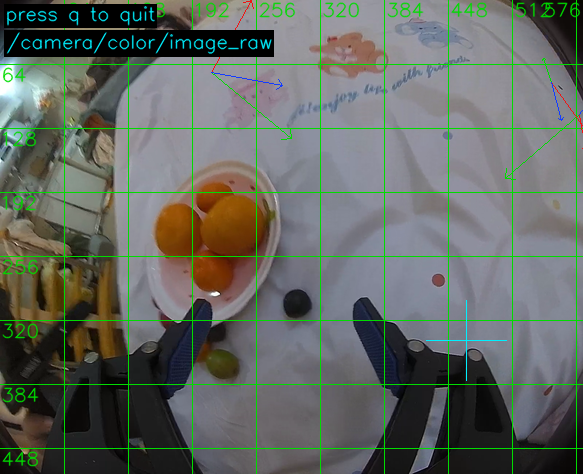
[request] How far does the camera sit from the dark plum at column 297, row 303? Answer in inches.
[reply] 7.0 inches
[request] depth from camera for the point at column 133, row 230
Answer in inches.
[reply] 12.6 inches
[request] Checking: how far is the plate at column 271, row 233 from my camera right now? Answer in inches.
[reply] 8.0 inches
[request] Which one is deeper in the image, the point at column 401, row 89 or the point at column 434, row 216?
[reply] the point at column 401, row 89
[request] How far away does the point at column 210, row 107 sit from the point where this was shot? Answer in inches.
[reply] 13.1 inches
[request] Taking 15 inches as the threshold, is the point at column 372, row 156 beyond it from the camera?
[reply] no
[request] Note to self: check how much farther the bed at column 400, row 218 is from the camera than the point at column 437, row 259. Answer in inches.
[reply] 1.0 inches
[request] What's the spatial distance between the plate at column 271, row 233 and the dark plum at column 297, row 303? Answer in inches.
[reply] 2.6 inches
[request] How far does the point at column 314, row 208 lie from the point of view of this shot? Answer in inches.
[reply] 7.9 inches
